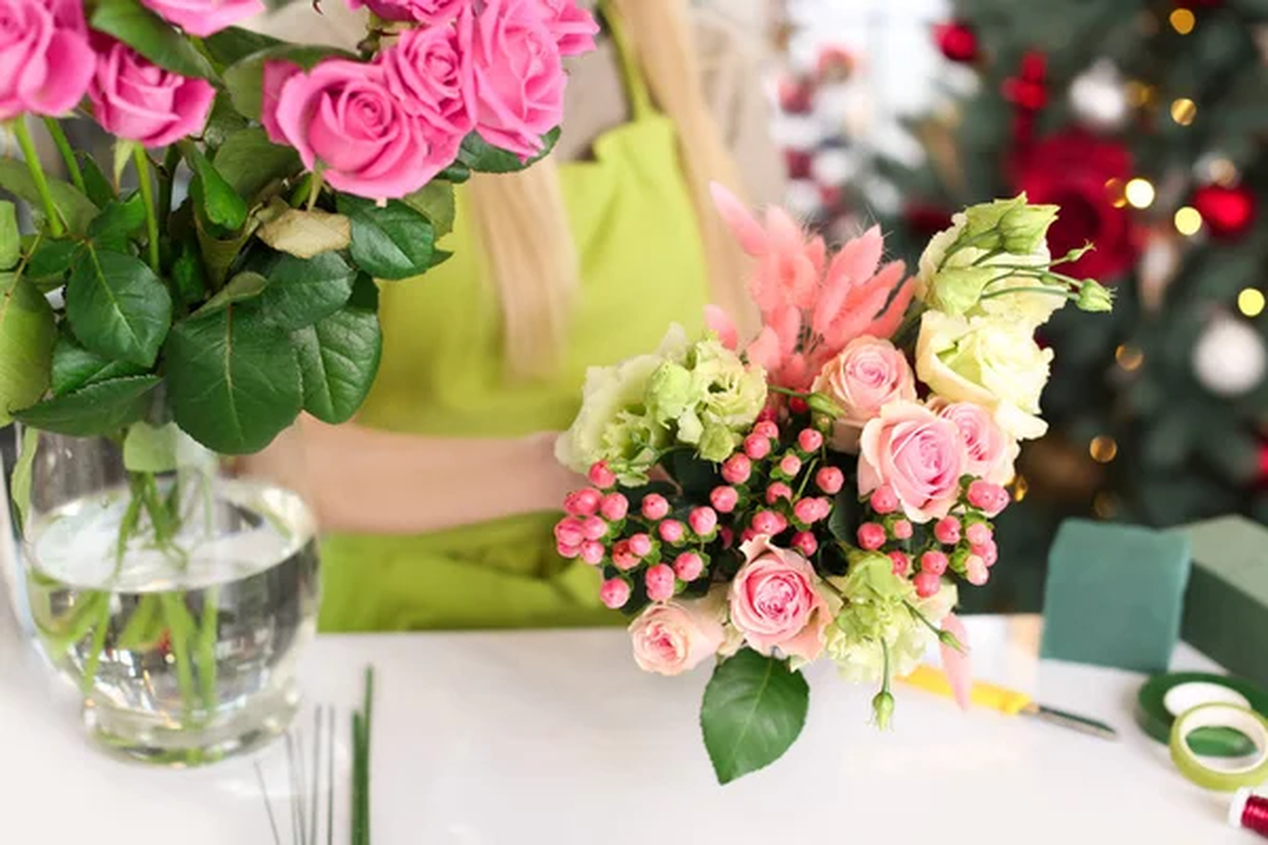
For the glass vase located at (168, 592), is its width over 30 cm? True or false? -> False.
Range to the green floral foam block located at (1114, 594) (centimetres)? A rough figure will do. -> It's 117 cm away.
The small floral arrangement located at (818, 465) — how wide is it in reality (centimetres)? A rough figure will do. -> I'd say 21 cm.
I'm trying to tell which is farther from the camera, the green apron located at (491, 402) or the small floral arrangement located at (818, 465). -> The green apron, it's more distant.
